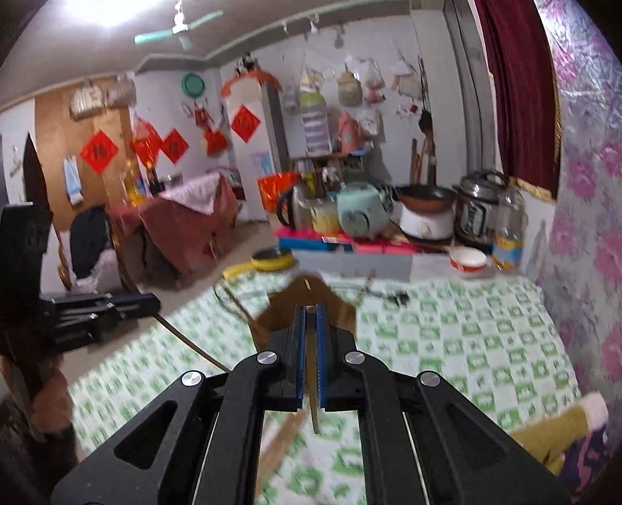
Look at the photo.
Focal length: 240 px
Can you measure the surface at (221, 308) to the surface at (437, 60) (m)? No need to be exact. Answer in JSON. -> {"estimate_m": 2.4}
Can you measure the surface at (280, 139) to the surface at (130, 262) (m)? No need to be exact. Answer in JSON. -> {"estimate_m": 2.0}
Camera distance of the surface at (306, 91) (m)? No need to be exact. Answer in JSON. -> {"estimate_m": 2.2}
